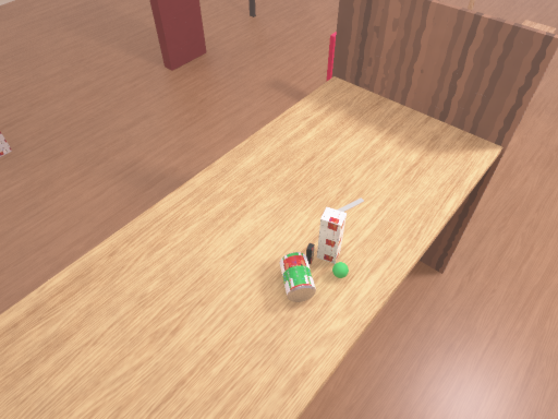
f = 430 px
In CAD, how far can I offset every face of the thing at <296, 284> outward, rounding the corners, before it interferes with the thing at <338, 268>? Around 6.2 centimetres
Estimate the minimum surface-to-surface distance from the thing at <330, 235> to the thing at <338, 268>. Around 1.4 centimetres
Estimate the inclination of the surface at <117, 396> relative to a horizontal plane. Around 0 degrees
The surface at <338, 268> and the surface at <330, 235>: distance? Around 9.6 centimetres
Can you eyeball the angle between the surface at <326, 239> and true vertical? Around 0 degrees
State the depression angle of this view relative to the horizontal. Around 48 degrees
